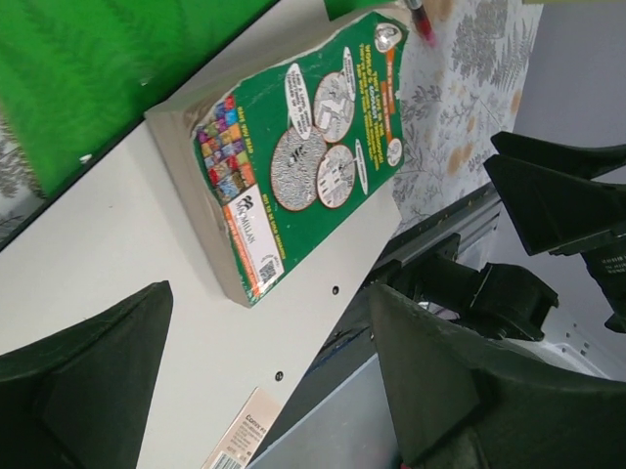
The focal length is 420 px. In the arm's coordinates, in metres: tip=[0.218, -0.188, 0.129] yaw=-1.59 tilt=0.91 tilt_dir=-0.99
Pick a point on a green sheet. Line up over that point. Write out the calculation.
Green sheet: at (81, 61)
Going straight down, the gripper lands at: (119, 217)
Error right in the picture ≈ -0.002 m
Error up in the picture ≈ 0.075 m
Picture right, in the arm's axes = (cos(yaw), sin(yaw)) = (cos(-1.59), sin(-1.59)) = (-0.019, -1.000)
Picture up, in the arm's axes = (-sin(yaw), cos(yaw)) = (1.000, -0.019)
Move = error right × picture right + error up × picture up = -0.002 × (-0.019, -1.000) + 0.075 × (1.000, -0.019) = (0.075, 0.001) m
New position = tip + move = (0.218, -0.188) + (0.075, 0.001) = (0.293, -0.187) m
Distance to move = √(0.075² + 0.001²) = 0.075 m
Lined up before the move (within 0.02 m)? 0.075 ≥ 0.02, so no
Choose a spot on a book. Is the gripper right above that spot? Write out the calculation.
Book: at (280, 137)
Going straight down, the gripper lands at: (119, 217)
Error right in the picture ≈ 0.091 m
Error up in the picture ≈ 0.033 m
Picture right, in the arm's axes = (cos(yaw), sin(yaw)) = (cos(-1.59), sin(-1.59)) = (-0.019, -1.000)
Picture up, in the arm's axes = (-sin(yaw), cos(yaw)) = (1.000, -0.019)
Move = error right × picture right + error up × picture up = 0.091 × (-0.019, -1.000) + 0.033 × (1.000, -0.019) = (0.031, -0.092) m
New position = tip + move = (0.218, -0.188) + (0.031, -0.092) = (0.249, -0.280) m
Distance to move = √(0.031² + (-0.092)²) = 0.097 m
Lined up (within 0.02 m)? 0.097 ≥ 0.02, so no
